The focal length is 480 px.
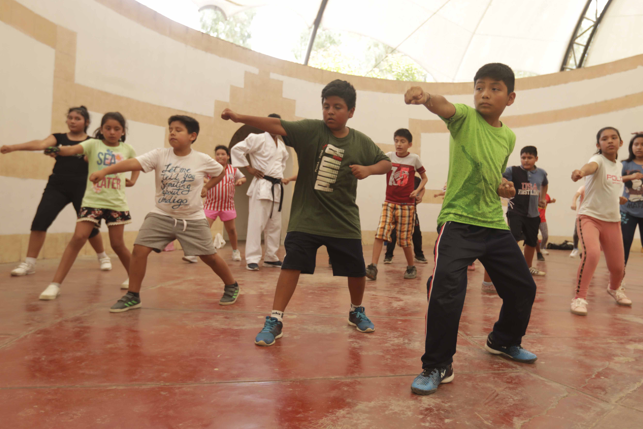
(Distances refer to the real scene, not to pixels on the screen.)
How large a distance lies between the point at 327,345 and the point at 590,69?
10.7 meters

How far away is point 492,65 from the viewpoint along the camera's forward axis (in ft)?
7.55

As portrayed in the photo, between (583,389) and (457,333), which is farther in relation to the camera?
(457,333)

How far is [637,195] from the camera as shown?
4973 millimetres

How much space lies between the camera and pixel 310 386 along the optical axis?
6.68 ft

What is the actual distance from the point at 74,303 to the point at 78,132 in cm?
190

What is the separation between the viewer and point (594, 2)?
14.3m

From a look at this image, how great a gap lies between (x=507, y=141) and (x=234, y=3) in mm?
10070

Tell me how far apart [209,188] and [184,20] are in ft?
23.3

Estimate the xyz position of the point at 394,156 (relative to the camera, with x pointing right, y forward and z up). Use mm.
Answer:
(879, 5718, 704)

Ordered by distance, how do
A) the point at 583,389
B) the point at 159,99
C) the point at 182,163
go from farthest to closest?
1. the point at 159,99
2. the point at 182,163
3. the point at 583,389

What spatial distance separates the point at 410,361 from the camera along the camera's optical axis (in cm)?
241

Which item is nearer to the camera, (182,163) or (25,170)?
(182,163)

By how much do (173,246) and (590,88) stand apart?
946cm

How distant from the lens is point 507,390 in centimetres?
203

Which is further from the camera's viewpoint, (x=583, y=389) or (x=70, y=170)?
(x=70, y=170)

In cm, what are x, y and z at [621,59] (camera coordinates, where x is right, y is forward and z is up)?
(649, 995, 334)

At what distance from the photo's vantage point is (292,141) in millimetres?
2882

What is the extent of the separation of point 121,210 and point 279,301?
2.22m

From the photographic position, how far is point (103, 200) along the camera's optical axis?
424 cm

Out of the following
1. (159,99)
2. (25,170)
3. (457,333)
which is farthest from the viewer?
(159,99)

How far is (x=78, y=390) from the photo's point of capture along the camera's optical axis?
1.96 meters

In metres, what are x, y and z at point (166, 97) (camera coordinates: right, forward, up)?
(-2.49, 7.82, 1.89)
